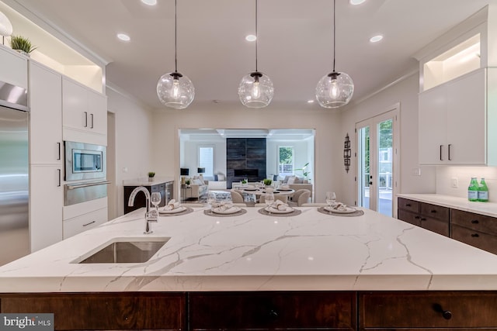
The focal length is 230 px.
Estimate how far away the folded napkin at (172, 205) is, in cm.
189.5
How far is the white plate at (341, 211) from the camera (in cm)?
181.0
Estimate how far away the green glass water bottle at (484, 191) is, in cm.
244.7
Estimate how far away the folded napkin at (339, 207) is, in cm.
186.0
